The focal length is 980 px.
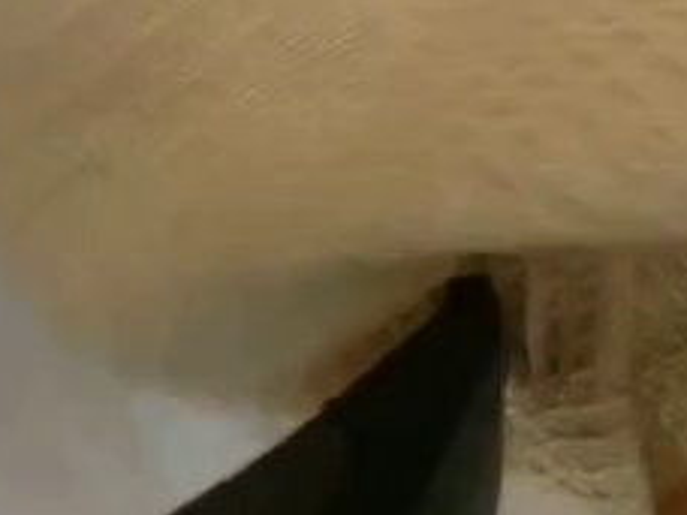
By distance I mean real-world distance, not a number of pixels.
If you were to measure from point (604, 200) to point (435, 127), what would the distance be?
0.059 ft

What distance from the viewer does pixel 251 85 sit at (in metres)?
0.099

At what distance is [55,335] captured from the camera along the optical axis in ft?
0.355

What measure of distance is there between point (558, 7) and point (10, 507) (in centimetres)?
8.1

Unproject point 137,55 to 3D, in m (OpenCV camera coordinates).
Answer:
(-0.019, -0.020, 0.099)

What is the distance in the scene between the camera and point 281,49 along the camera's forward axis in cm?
9.7

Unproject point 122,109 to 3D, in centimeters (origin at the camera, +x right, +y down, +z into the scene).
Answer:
(-2.1, -1.5, 10.2)

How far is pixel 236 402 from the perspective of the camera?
0.109 m

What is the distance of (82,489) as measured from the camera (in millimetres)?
116

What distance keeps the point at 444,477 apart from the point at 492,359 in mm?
20

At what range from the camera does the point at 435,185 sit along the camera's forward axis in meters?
0.097

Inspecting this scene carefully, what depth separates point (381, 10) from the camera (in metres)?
0.093

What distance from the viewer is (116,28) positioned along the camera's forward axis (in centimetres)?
9.8

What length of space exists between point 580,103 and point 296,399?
0.044m

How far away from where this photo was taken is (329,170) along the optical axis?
100mm

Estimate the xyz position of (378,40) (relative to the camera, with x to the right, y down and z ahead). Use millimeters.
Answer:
(4, -21, 95)
